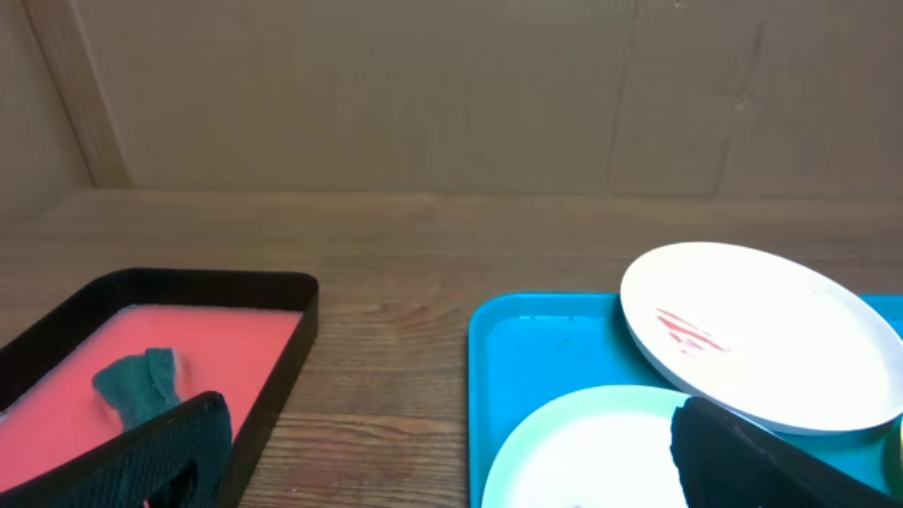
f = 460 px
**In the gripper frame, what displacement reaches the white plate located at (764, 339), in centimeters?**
Right 23.8 centimeters, down 13.7 centimeters, forward 21.3 centimeters

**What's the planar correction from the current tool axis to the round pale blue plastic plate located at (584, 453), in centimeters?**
Right 7.8 centimeters, down 15.0 centimeters

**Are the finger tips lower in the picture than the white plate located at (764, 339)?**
Yes

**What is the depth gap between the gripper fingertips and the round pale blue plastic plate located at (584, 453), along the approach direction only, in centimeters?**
Around 11.8 centimeters

